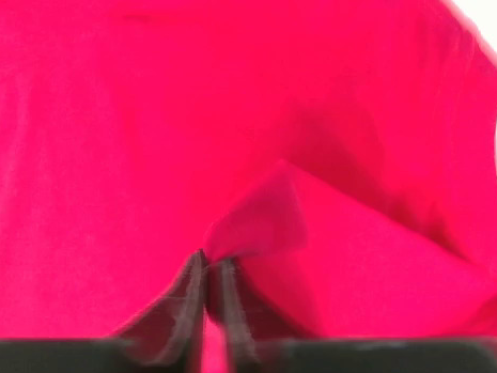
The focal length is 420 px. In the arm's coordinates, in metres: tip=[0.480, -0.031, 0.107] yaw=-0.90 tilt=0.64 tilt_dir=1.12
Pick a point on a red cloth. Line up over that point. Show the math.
Red cloth: at (130, 88)
Going straight down, the gripper lands at: (262, 199)
Gap right in the picture ≈ -0.076 m
Gap up in the picture ≈ 0.059 m
Picture right, in the arm's axes = (cos(yaw), sin(yaw)) = (cos(-0.90), sin(-0.90)) = (0.622, -0.783)
Picture up, in the arm's axes = (-sin(yaw), cos(yaw)) = (0.783, 0.622)
Move = gap right × picture right + gap up × picture up = -0.076 × (0.622, -0.783) + 0.059 × (0.783, 0.622) = (-0.001, 0.096) m
Goal = tip + move = (0.480, -0.031) + (-0.001, 0.096) = (0.479, 0.065) m
Length of the move = √((-0.001)² + 0.096²) = 0.096 m
Lined up before the move (within 0.02 m)? 0.096 ≥ 0.02, so no
